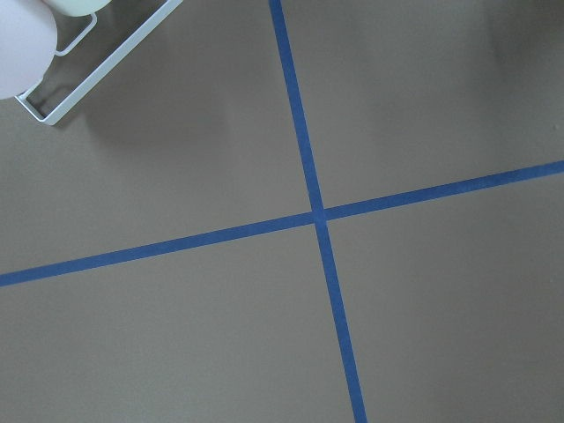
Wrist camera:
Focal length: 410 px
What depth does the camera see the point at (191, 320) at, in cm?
Roughly 34.3 cm from the viewpoint.
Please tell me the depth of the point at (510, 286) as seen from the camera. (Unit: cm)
33.8 cm from the camera.
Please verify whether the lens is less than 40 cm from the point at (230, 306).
yes
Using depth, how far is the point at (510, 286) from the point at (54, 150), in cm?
I'd say 39.7 cm.
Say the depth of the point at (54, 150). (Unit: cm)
Somewhere near 34.5 cm.
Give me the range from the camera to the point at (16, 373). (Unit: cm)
The depth is 34.6 cm.
